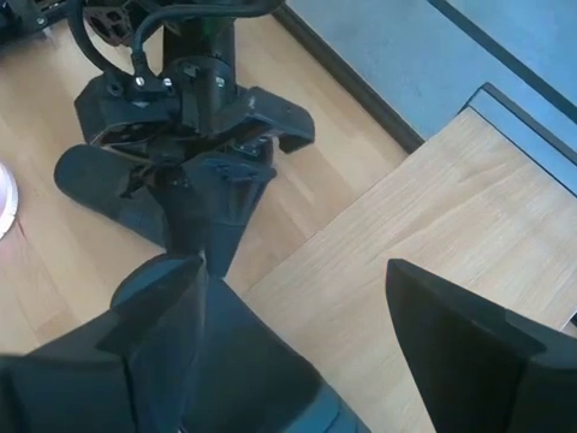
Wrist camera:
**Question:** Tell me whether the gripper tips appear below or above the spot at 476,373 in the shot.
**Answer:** above

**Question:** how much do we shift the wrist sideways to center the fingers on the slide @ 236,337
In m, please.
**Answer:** left 0.03 meters

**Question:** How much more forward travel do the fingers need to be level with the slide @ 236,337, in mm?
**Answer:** approximately 135 millimeters

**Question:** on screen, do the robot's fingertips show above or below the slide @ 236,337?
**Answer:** above

